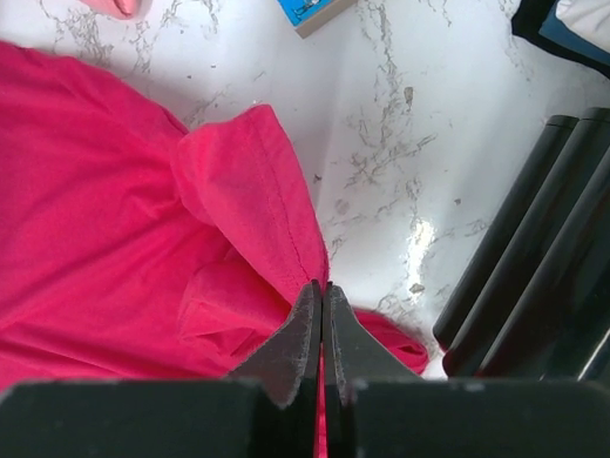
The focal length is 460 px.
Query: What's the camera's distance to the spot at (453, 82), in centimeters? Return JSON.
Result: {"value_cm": 36.2}
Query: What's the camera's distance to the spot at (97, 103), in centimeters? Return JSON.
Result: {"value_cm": 40.6}
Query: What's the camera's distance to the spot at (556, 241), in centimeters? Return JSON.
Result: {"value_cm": 23.1}
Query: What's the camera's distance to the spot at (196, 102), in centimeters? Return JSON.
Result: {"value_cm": 39.8}
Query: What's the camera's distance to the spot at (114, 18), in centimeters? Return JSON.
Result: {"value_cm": 39.7}
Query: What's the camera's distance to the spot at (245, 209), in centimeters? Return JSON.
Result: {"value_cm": 23.4}
